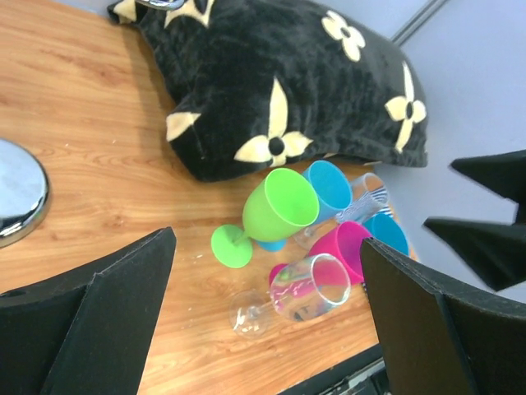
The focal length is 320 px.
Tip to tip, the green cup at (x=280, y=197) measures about 4 in.
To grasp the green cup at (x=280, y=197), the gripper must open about 3 in.
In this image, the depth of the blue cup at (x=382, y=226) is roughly 20 in.
